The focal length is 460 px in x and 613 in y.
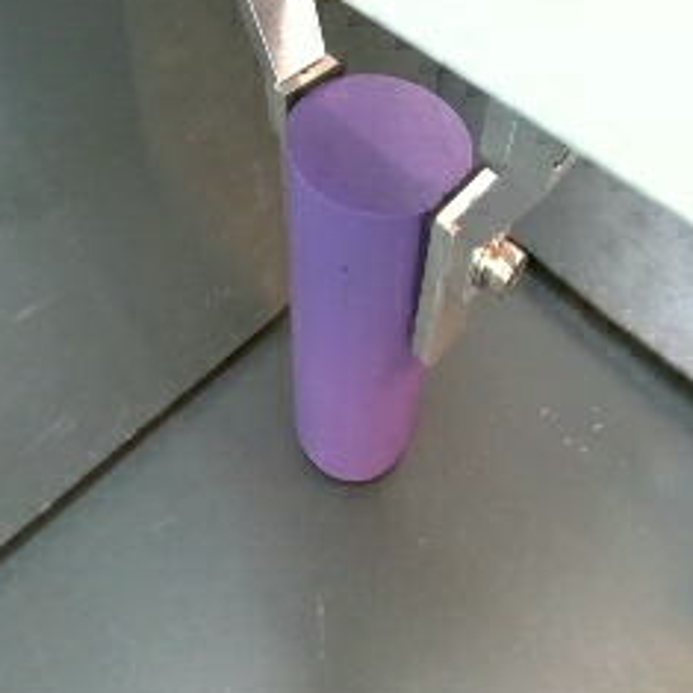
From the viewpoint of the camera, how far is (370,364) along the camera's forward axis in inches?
5.98

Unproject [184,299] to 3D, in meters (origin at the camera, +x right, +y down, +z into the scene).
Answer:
(-0.069, -0.015, 0.195)

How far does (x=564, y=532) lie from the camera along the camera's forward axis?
18.6 centimetres

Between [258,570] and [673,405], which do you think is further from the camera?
[673,405]

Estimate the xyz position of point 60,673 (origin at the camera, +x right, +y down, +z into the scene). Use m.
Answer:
(-0.096, 0.083, 0.150)

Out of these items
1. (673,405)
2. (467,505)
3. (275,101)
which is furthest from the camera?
(673,405)

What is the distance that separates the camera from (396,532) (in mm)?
181

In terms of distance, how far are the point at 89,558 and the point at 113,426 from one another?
1.50 inches

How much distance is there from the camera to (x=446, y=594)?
17.1cm

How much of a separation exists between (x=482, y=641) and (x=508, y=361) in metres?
0.101

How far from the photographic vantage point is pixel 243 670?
15.4cm

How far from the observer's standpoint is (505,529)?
0.607ft

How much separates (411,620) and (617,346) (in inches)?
6.01

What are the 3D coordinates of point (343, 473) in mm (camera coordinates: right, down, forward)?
(-1, 38, 183)

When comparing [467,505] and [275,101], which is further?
[467,505]

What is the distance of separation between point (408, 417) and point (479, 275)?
0.242 feet

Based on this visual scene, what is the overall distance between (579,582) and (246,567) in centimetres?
12.8

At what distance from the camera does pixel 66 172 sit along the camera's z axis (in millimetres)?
169

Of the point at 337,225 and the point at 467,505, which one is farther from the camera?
the point at 467,505

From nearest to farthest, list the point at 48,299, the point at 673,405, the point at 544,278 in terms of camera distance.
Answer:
the point at 48,299, the point at 673,405, the point at 544,278

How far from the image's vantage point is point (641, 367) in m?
0.229

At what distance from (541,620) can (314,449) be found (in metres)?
0.098

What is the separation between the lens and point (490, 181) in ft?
0.367
